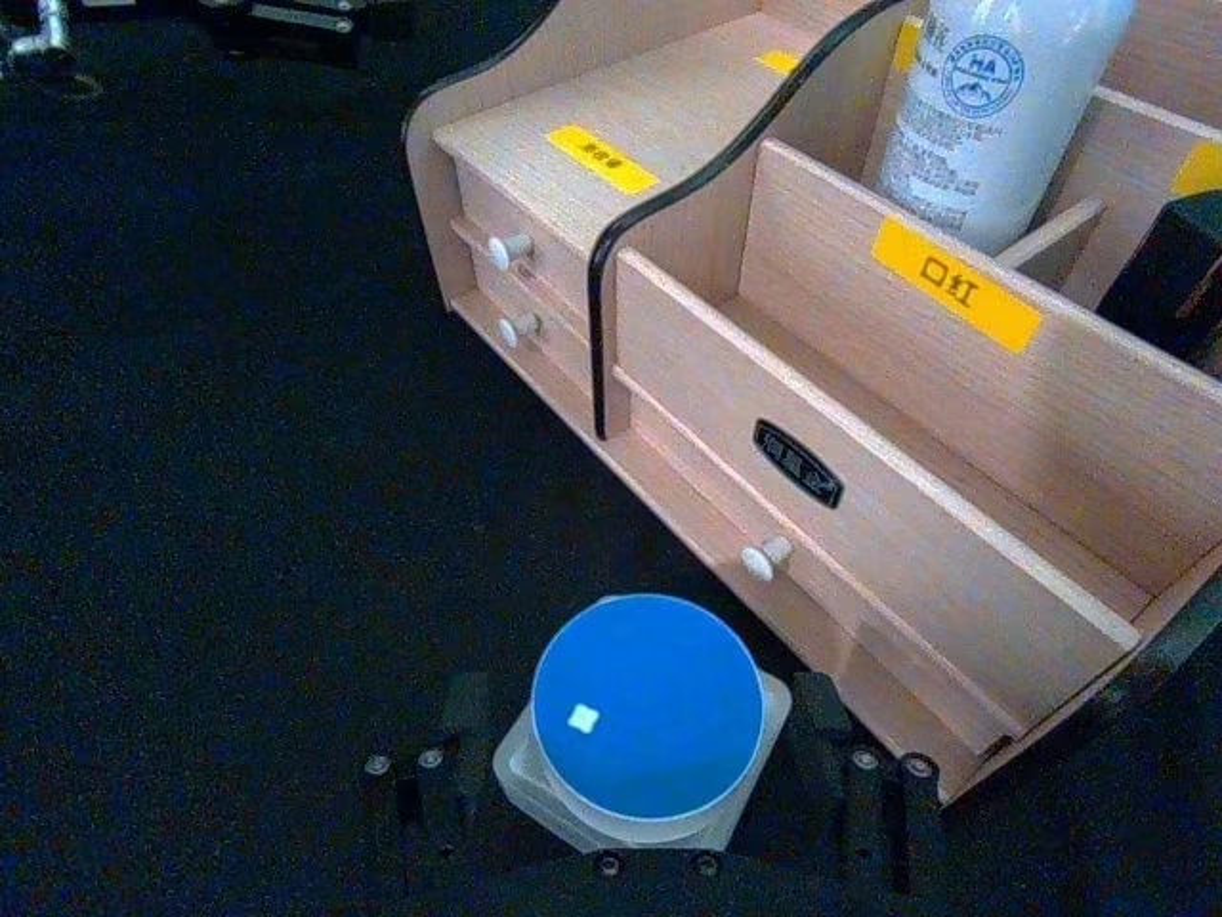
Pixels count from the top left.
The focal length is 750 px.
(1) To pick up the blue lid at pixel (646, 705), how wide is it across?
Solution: 5.2 cm
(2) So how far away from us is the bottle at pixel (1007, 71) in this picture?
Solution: 17.3 cm
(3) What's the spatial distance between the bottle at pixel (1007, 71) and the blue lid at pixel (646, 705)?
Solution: 16.9 cm
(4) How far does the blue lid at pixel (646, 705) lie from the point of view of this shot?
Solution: 17.2 cm
